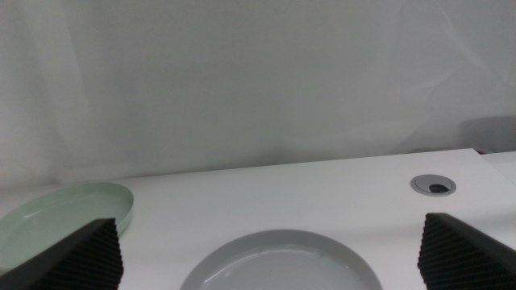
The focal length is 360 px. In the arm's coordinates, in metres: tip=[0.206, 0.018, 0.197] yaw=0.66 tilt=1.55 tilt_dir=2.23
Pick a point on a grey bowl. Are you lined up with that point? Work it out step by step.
Grey bowl: pixel (281, 262)
Where the gripper would land, going straight down: below the picture
Gap right in the picture ≈ 0.003 m
Gap up in the picture ≈ 0.213 m
Picture right, in the arm's axes = (cos(yaw), sin(yaw)) = (cos(0.66), sin(0.66)) = (0.790, 0.613)
Picture up, in the arm's axes = (-sin(yaw), cos(yaw)) = (-0.613, 0.790)
Move = gap right × picture right + gap up × picture up = 0.003 × (0.790, 0.613) + 0.213 × (-0.613, 0.790) = (-0.128, 0.170) m
Goal = tip + move = (0.206, 0.018) + (-0.128, 0.170) = (0.078, 0.188) m
Distance to move = √((-0.128)² + 0.170²) = 0.213 m
Lined up (within 0.02 m)? 0.213 ≥ 0.02, so no
